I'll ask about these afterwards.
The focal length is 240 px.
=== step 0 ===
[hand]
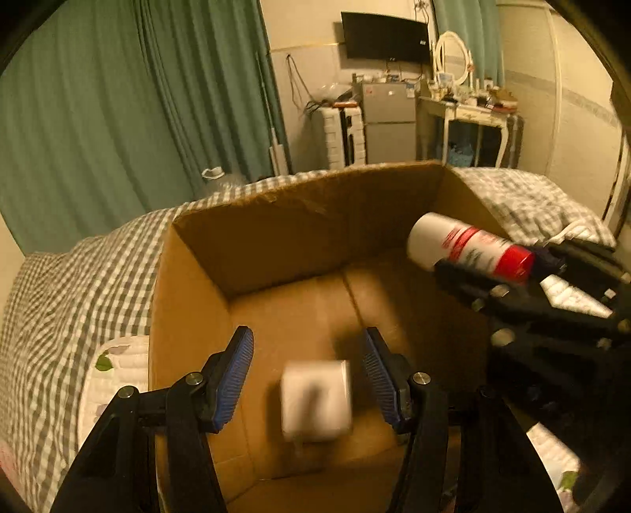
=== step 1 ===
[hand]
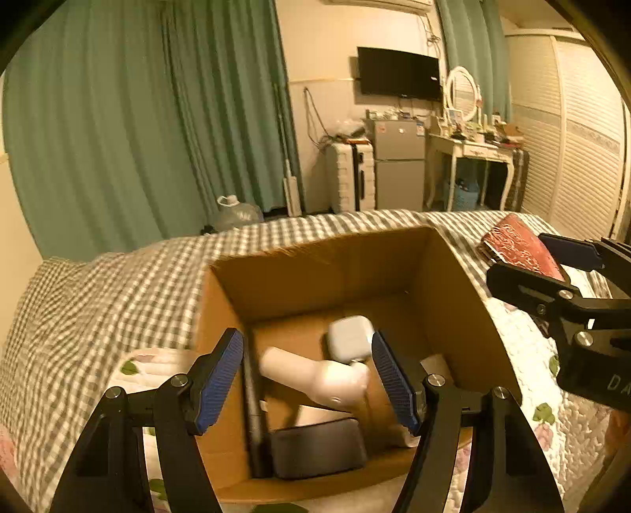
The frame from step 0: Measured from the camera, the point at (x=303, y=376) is 0.149 metres away.
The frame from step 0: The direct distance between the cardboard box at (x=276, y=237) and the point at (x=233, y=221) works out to 0.037 metres.
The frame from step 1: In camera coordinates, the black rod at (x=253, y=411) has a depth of 0.177 metres.
